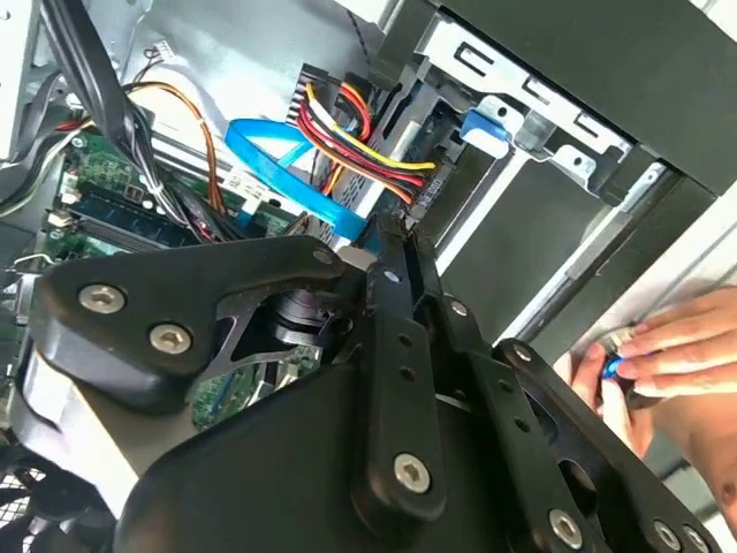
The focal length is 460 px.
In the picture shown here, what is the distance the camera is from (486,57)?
0.133m

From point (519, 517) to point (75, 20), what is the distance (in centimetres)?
19.2

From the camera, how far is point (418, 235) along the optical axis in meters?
0.154

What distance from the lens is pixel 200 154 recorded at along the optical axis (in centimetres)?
30.3

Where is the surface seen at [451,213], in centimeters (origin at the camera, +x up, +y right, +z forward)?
(2.4, 3.3, 17.8)

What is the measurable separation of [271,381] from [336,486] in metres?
0.268

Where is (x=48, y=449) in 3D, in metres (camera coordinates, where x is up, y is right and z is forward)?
(-0.029, -0.053, 0.075)

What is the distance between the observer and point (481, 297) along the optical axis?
23.7 cm

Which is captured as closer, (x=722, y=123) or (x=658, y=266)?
(x=722, y=123)

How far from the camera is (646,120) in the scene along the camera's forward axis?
14.3 cm

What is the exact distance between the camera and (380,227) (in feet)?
0.477

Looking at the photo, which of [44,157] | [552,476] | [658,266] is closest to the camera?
[552,476]

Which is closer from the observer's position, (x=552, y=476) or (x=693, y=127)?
(x=552, y=476)

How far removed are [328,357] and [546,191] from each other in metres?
0.165

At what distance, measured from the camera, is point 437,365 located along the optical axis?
0.110 m

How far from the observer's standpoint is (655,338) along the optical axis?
39.5cm

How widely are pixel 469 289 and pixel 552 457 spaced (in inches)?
7.26

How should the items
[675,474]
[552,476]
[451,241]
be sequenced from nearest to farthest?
[552,476]
[451,241]
[675,474]

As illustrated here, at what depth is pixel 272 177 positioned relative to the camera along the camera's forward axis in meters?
0.162

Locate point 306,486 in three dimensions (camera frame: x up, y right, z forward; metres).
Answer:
(-0.029, -0.008, 0.061)

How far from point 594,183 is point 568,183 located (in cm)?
4.7

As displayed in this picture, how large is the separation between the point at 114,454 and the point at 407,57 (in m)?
0.121

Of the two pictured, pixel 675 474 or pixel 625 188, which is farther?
pixel 675 474
